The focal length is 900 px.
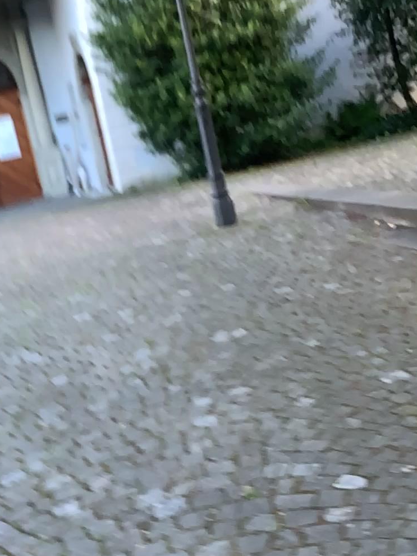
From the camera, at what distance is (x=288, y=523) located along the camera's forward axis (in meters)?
2.57

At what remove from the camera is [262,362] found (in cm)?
397

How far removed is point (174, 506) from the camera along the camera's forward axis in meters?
2.80

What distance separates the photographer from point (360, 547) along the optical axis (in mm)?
2371

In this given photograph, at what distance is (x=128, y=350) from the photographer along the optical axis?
4486 mm
